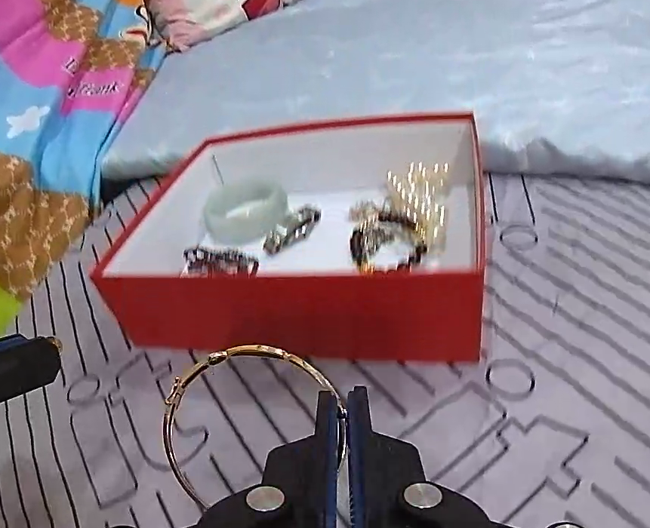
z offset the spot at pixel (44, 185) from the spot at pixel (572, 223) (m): 0.199
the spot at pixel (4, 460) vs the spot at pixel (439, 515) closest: spot at pixel (439, 515)
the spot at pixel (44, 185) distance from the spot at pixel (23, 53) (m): 0.256
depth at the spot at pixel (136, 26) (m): 0.752
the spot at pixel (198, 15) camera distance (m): 0.854
